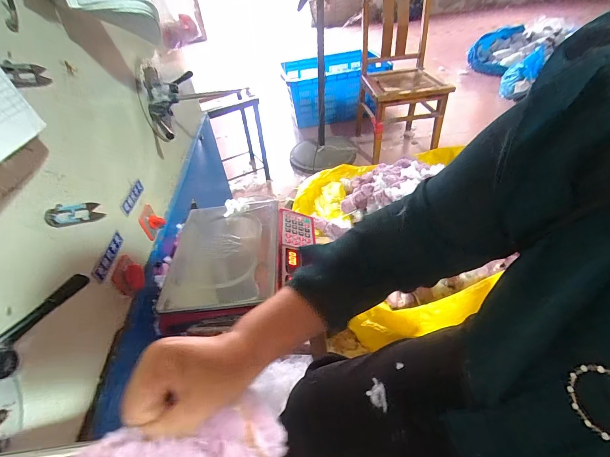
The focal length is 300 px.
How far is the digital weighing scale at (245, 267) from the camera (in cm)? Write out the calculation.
Edge pixels: (176, 241), (314, 241)
Physical size ~ 31.4 cm
Apparent size = 314 - 176 = 138 px
Distance from the camera = focal length * physical size / apparent size = 300 * 31.4 / 138 = 68.3 cm
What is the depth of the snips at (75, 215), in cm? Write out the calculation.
Edge pixels: (44, 220), (105, 213)
Physical size ~ 9.3 cm
Apparent size = sqrt((105 - 44)**2 + (220 - 213)**2) = 61 px
Distance from the camera = focal length * physical size / apparent size = 300 * 9.3 / 61 = 45.7 cm
